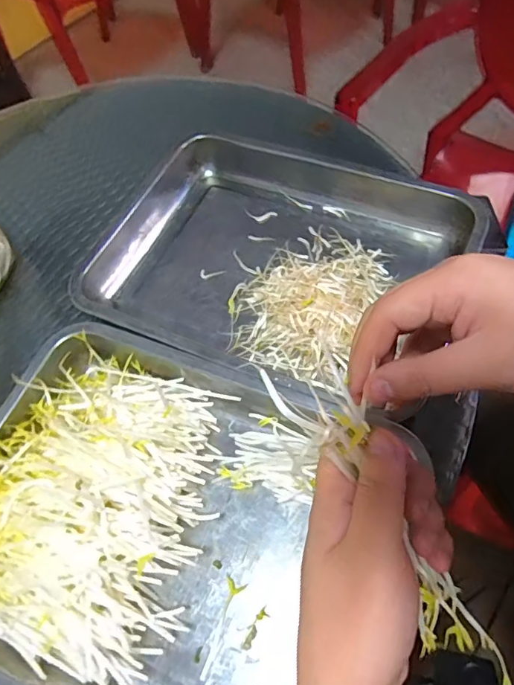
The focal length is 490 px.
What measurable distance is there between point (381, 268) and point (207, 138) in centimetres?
24.4

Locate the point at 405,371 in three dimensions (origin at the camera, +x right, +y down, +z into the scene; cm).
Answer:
(7.3, 1.5, 23.5)

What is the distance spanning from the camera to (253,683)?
336mm

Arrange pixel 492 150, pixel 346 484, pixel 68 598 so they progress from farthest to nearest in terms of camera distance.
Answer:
pixel 492 150, pixel 68 598, pixel 346 484

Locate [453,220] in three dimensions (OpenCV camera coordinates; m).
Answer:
(0.199, -0.122, 0.482)

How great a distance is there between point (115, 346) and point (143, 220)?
167 millimetres

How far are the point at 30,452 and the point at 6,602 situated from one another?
0.102 m

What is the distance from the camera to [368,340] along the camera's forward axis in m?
0.244

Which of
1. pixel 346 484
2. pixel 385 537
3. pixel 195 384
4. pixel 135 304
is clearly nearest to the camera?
pixel 385 537

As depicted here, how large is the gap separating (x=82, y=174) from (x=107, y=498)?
1.402ft

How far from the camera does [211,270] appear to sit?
52.1cm

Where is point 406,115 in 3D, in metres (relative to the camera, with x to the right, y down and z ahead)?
(0.487, -0.731, 1.558)

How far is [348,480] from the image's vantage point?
0.795ft

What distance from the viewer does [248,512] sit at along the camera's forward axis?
0.393m

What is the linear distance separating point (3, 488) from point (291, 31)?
1.377 m

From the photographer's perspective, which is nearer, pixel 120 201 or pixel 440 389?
pixel 440 389

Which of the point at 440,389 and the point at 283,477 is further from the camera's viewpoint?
the point at 283,477

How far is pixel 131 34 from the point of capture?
72.64 inches

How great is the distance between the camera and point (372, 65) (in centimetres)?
73.7

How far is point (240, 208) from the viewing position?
553 millimetres

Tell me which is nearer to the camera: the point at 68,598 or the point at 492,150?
the point at 68,598

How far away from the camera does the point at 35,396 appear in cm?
43.5

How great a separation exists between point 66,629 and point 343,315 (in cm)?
32.0
